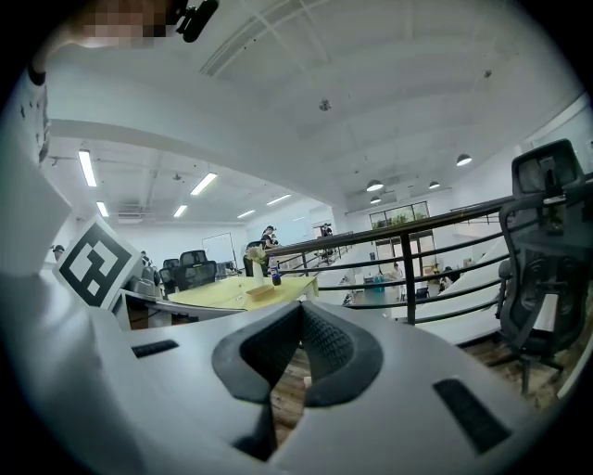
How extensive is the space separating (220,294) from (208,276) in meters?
0.705

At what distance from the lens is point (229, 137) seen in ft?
4.915

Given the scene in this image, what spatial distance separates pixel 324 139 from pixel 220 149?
2.840 m

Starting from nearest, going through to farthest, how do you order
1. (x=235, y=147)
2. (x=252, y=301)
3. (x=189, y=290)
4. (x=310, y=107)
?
(x=252, y=301)
(x=189, y=290)
(x=235, y=147)
(x=310, y=107)

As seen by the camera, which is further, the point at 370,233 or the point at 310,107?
the point at 310,107

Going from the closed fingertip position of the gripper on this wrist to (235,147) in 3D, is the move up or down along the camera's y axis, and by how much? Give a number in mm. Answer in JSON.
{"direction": "up", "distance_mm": 1232}

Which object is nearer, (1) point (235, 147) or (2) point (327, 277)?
(1) point (235, 147)

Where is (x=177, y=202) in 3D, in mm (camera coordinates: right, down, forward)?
(-4693, -1254, 4336)

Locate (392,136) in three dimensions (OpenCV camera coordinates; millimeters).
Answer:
(2582, -2719, 2970)

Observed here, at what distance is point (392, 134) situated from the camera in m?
2.873

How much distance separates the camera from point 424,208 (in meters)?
5.139

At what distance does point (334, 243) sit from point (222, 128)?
6.299ft

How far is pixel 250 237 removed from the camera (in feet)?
21.713

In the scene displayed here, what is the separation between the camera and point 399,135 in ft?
9.494

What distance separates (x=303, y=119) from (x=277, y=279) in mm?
3238

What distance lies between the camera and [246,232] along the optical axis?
668.2 cm

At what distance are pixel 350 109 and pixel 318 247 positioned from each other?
3113 mm

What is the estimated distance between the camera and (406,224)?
801 millimetres

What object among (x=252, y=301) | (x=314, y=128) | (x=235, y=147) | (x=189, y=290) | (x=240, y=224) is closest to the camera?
(x=252, y=301)

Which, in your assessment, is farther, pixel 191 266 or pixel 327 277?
pixel 327 277

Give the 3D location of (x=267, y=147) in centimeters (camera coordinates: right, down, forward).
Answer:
(-54.0, -150.4, 213.0)

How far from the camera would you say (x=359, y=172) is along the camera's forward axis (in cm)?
467.5

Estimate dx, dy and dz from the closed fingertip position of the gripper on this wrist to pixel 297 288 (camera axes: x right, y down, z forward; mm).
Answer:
(0, 294, 762)

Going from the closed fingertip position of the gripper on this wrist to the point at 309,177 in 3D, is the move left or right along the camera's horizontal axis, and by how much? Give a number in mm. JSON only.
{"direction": "right", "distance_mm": 261}

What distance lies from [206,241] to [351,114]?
5.666m

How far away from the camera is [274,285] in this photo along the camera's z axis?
99.5cm

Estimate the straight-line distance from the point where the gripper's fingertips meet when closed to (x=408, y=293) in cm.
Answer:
112.1
